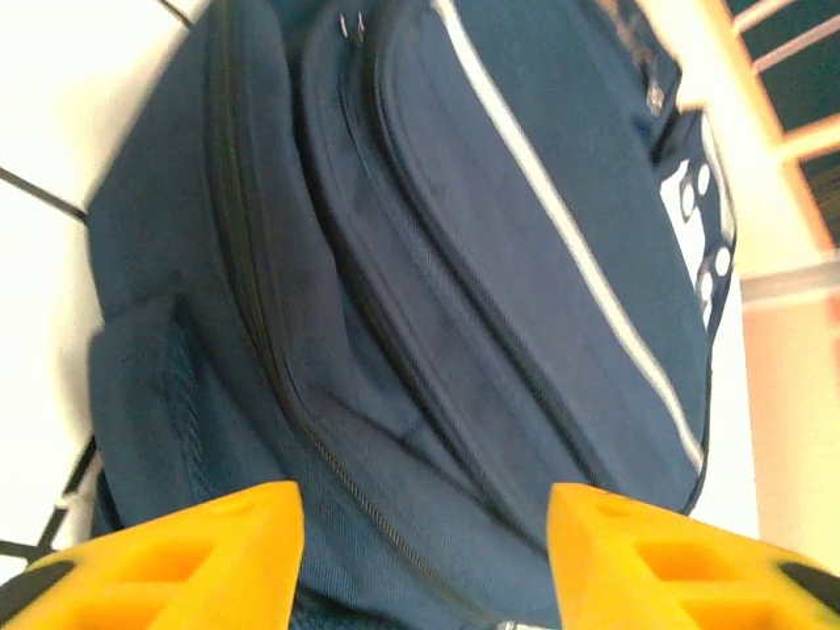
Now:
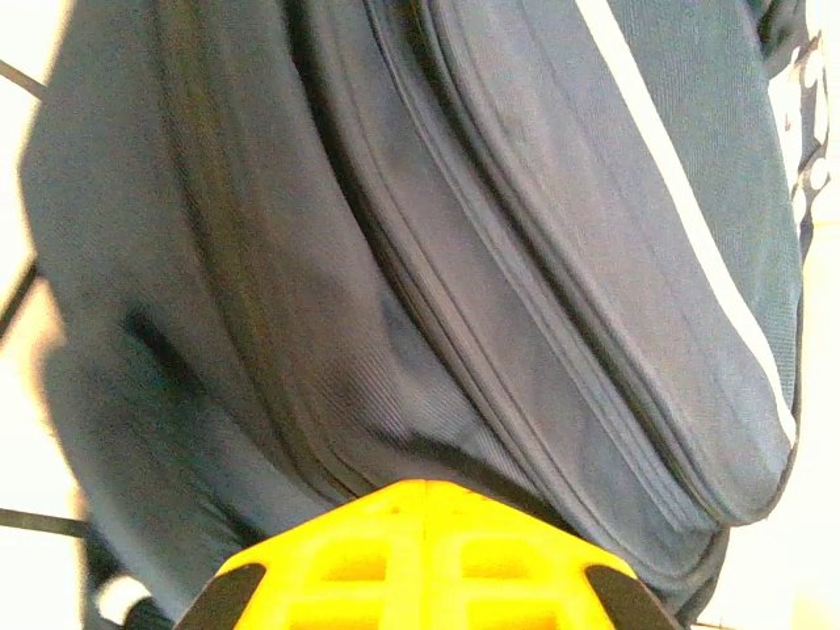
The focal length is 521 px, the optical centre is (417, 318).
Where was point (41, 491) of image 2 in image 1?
hidden
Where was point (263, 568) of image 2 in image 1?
on the gripper
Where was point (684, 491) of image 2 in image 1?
hidden
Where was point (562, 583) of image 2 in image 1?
on the gripper
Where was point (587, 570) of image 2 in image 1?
on the gripper
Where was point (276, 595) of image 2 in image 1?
on the gripper
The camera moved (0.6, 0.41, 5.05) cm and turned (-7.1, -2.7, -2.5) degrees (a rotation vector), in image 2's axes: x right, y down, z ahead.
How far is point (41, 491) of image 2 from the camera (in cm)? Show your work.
Same point in image 1: hidden, so can't triangulate
Depth ≈ 12.7 cm
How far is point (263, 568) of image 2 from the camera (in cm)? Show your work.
Same point in image 1: it moves with the camera, so can't triangulate
Depth ≈ 6.4 cm
